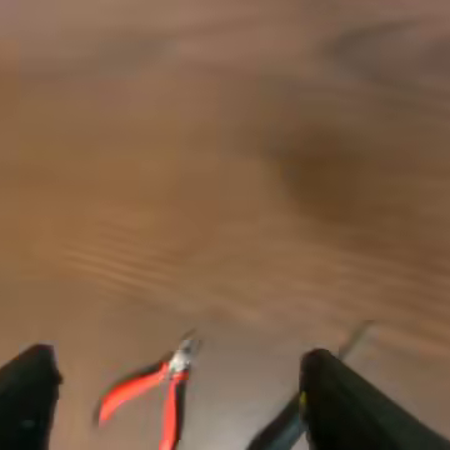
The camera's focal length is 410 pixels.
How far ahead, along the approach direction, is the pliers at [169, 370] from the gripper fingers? Approximately 176 mm
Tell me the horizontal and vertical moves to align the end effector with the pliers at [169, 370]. 10 mm left, then 181 mm down
